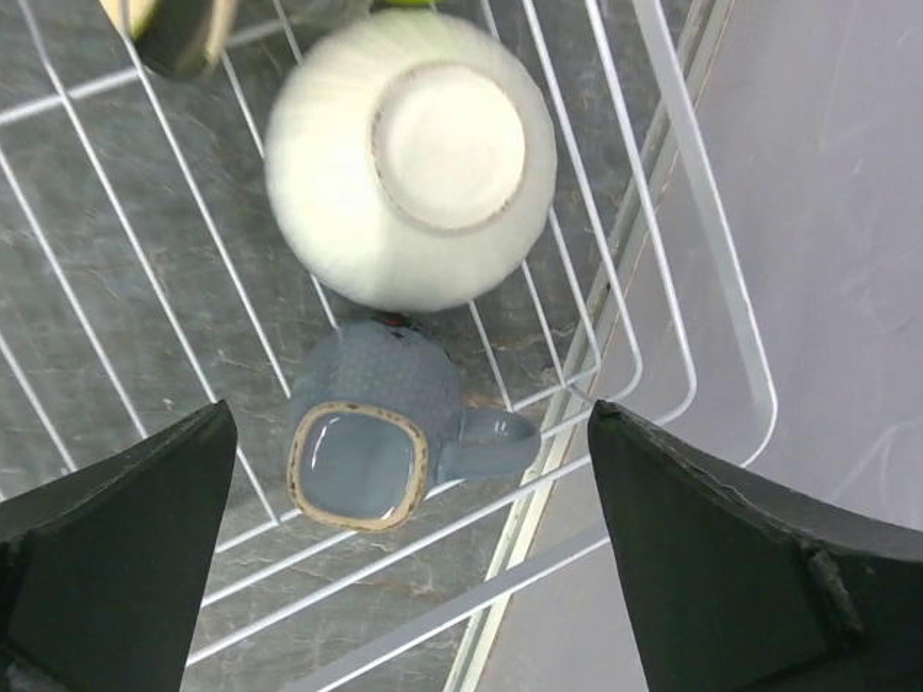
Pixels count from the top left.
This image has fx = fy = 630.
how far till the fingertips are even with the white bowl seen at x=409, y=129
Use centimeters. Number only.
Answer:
9.7
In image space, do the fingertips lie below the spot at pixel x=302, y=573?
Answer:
no
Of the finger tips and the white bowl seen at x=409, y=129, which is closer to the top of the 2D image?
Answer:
the white bowl seen at x=409, y=129
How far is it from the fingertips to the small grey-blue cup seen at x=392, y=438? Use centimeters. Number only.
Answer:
4.9
